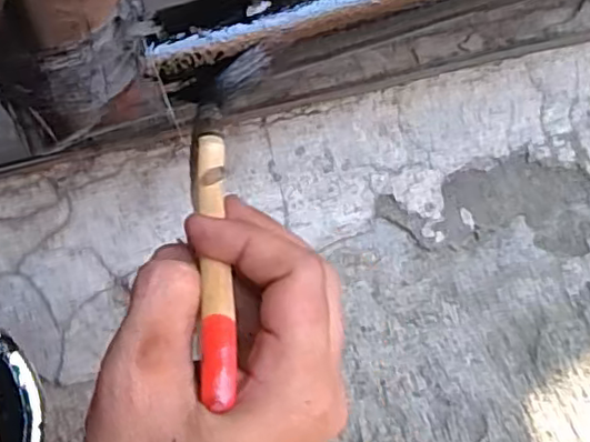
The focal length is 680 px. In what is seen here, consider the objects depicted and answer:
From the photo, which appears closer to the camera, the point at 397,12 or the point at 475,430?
the point at 397,12

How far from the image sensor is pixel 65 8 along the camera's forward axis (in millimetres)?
224

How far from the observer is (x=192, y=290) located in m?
0.215

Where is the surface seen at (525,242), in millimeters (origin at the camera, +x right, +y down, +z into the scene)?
(164, 15, 490)

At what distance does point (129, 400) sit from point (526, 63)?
1.314 ft

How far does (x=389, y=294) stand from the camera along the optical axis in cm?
46.7

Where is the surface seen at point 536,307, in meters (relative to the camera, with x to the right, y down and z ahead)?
(0.171, 0.061, 0.486)

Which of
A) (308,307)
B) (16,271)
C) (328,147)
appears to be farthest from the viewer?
(328,147)

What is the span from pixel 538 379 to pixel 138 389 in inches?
14.27

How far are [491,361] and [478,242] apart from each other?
8.3 cm

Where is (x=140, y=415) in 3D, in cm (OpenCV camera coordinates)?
(-4.4, 5.6, 19.5)

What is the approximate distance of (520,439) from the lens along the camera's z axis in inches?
18.46

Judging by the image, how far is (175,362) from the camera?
202 mm

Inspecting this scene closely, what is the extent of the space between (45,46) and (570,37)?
398mm

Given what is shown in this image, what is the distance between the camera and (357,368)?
455 millimetres

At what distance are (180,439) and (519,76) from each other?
391 mm

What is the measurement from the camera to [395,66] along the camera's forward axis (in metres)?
0.466

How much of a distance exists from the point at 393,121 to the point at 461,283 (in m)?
0.122

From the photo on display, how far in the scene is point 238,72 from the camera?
301 mm

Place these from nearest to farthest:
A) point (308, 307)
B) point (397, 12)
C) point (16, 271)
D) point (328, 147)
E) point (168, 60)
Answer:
point (308, 307) → point (168, 60) → point (397, 12) → point (16, 271) → point (328, 147)

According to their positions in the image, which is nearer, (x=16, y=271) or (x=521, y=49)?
(x=16, y=271)

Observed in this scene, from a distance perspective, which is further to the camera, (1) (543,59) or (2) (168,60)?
(1) (543,59)

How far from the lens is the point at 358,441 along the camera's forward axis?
447 mm
